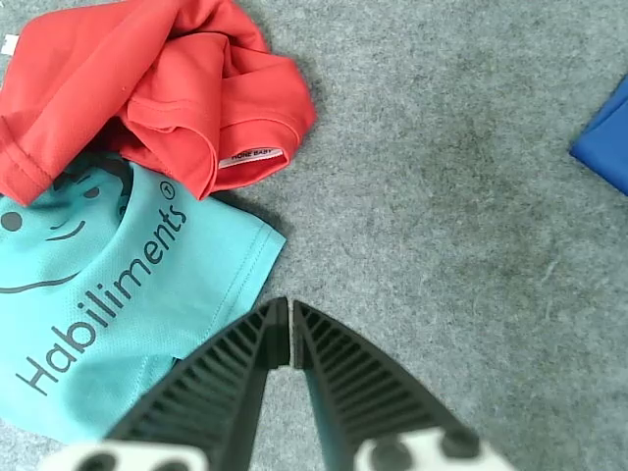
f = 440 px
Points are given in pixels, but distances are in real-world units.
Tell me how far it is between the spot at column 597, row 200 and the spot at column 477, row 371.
126 millimeters

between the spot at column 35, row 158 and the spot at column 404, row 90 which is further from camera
the spot at column 404, row 90

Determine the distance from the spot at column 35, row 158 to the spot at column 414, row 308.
225 millimeters

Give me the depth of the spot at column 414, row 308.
278 millimeters

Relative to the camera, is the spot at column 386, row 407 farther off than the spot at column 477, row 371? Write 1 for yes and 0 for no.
0

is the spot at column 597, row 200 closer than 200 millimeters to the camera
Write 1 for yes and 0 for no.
0

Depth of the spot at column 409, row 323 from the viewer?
278 millimeters

